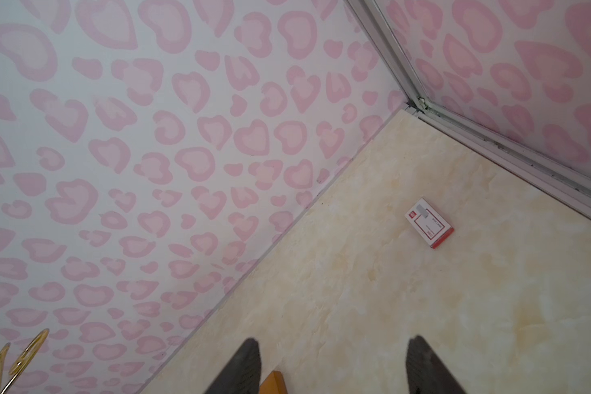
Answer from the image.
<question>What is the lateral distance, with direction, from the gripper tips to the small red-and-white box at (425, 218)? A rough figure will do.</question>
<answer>Something like 14 centimetres to the right.</answer>
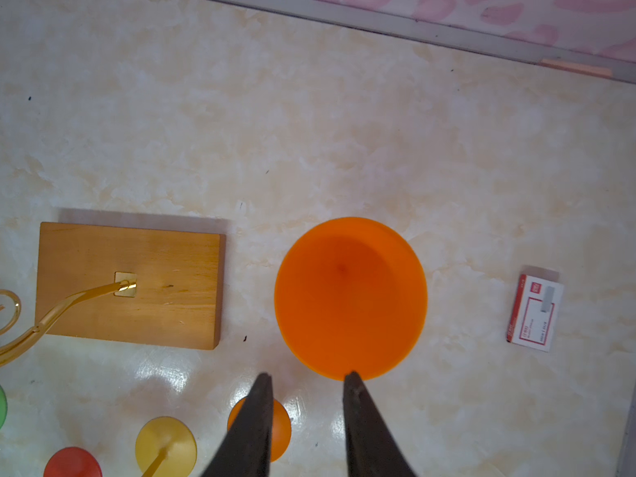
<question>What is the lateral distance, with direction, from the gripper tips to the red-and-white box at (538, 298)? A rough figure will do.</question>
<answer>Something like 25 centimetres to the right.</answer>
